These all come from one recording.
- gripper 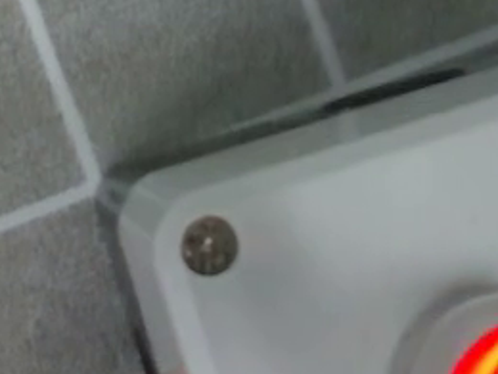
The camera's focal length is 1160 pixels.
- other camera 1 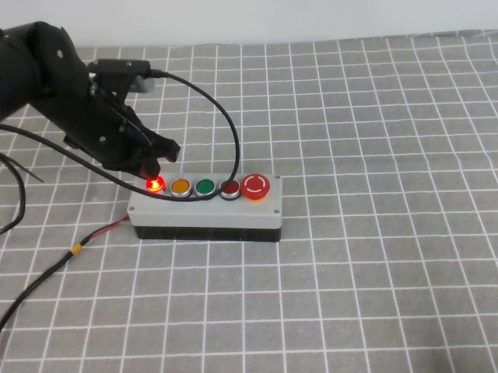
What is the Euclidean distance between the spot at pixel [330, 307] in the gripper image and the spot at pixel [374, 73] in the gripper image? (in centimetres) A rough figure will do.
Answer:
approx. 8 centimetres
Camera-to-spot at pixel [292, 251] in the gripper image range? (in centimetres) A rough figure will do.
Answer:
approx. 14 centimetres
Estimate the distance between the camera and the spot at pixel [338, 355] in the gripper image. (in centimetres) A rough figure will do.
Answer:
approx. 14 centimetres
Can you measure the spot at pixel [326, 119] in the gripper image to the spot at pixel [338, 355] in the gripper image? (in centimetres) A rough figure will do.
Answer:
approx. 7 centimetres
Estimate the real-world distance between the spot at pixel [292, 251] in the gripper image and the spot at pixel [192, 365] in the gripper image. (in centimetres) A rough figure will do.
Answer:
approx. 2 centimetres
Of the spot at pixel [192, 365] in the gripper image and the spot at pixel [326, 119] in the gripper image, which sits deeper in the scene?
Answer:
the spot at pixel [326, 119] in the gripper image
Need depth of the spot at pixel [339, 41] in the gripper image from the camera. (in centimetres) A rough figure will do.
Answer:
approx. 21 centimetres
